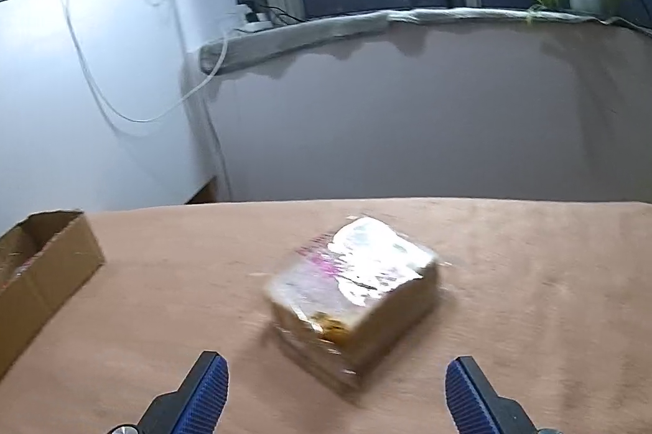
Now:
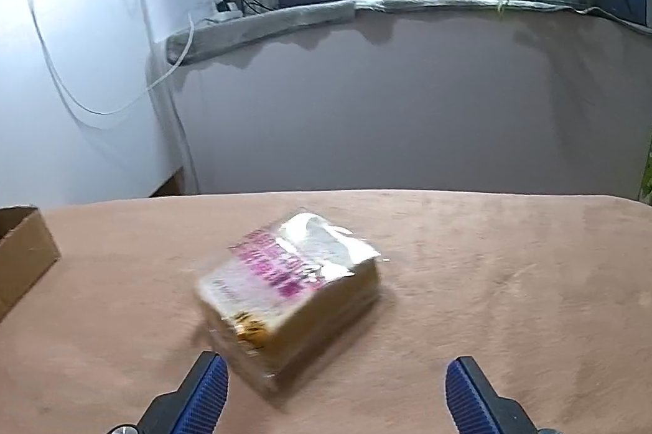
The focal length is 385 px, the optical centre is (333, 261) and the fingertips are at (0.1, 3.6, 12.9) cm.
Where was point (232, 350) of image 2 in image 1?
[307, 348]
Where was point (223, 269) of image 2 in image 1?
[292, 272]
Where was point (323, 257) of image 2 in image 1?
[388, 261]
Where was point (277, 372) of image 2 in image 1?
[355, 369]
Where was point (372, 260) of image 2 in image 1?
[434, 263]
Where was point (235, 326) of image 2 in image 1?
[313, 325]
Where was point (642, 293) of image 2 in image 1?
out of view
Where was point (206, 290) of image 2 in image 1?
[278, 292]
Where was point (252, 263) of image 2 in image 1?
[322, 266]
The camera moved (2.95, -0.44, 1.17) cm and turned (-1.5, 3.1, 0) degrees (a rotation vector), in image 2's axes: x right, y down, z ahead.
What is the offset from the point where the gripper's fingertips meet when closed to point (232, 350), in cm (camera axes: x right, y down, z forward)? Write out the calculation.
Same point in image 1: (307, 348)
Lens distortion: too large to triangulate
Estimated depth ≈ 20.7 cm
Right of the camera ≈ -5.7 cm
Down from the camera ≈ 5.0 cm
Offset = (right, down, depth) - fingertips = (-5.7, 5.0, 20.7) - (0.1, 3.6, 12.9) = (-5.8, 1.4, 7.8) cm
Would the fingertips close on that exact spot? no
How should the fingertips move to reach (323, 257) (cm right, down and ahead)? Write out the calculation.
Same point in image 1: (388, 261)
Lens distortion: small
With the camera's turn undone = (388, 261) rotated by (1.5, -3.1, 0) degrees = (367, 251)
Shift in x = 367 - 323 = 44 px
Pixels from centre = 367 - 333 = 34 px
Depth = (focal length × move right - pixels from centre × move ahead) / shift = (385 × 2.95 - 34 × 1.17) / 44 = (1135.75 - 39.78) / 44 = 1095.97 / 44 = 24.9 cm
Right of the camera = (x - centre x) × depth / focal length = (323 - 333) × 24.9 / 385 = -0.6 cm
Down from the camera = (y - centre y) × depth / focal length = (257 - 261) × 24.9 / 385 = -0.3 cm
Offset = (right, down, depth) - fingertips = (-0.6, -0.3, 24.9) - (0.1, 3.6, 12.9) = (-0.7, -3.9, 12.0) cm
Would the fingertips close on that exact spot? no
